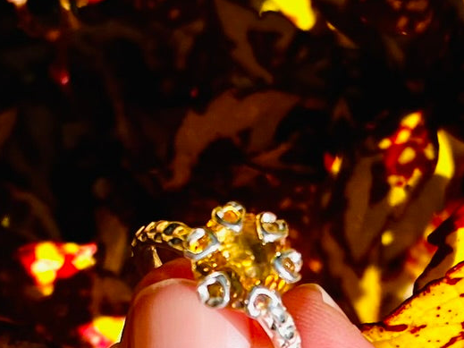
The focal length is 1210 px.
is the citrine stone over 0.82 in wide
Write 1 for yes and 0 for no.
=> 0
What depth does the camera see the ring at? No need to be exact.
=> About 5 in from the camera.
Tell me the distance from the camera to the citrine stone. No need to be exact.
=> I'd say 5 in.
